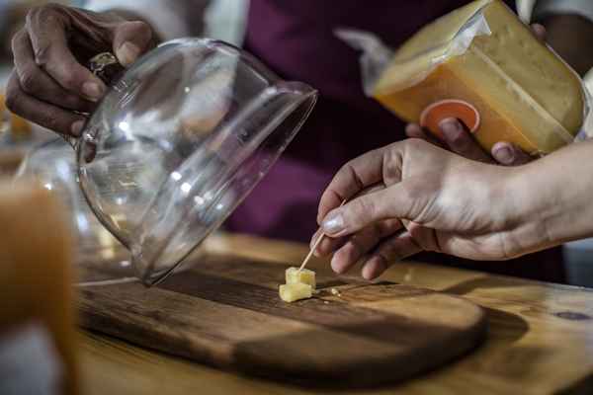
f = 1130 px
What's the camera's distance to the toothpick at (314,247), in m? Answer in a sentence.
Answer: Looking through the camera, the toothpick at (314,247) is about 0.684 m away.
